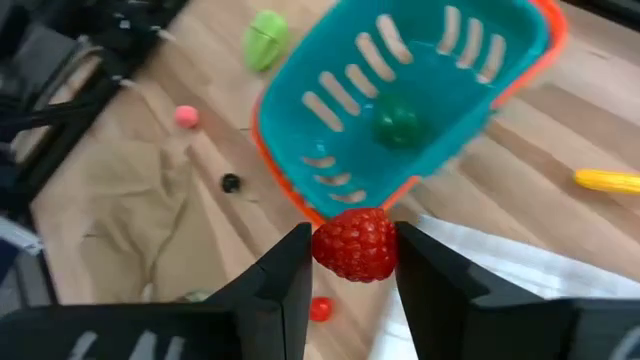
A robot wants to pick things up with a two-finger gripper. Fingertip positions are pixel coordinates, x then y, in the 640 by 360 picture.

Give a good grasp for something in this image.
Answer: [[182, 134], [198, 103]]

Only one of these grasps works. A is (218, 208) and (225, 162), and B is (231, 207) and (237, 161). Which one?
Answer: B

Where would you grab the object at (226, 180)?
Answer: [[218, 178], [250, 191]]

